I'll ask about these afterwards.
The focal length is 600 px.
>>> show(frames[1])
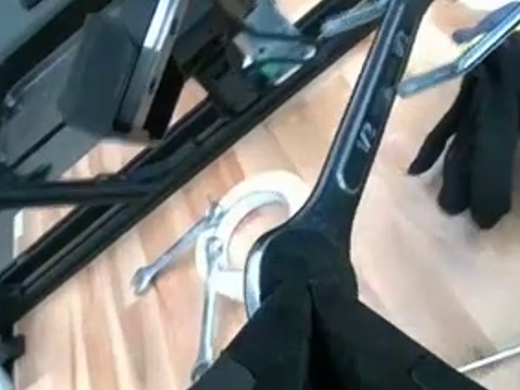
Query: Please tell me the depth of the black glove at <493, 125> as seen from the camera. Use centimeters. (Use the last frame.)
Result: 38.5 cm
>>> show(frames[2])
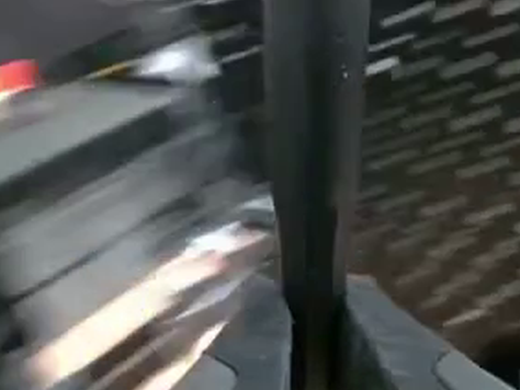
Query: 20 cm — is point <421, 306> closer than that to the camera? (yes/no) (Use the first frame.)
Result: no
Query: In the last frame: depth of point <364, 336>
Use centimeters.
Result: 8.0 cm
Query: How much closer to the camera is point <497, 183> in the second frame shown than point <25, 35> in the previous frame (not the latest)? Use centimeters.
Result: 55.9 cm
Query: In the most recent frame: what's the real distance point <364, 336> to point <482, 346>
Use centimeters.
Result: 29.3 cm
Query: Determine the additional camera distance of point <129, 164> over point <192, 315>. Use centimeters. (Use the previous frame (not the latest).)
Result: 15.5 cm
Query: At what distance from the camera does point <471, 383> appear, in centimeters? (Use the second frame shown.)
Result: 6.7 cm
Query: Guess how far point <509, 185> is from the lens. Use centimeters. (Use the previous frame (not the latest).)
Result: 38.0 cm
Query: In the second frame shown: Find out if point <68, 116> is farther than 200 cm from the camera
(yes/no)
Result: no
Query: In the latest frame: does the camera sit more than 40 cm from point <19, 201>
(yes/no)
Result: yes
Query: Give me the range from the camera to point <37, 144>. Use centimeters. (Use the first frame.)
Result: 280.5 cm
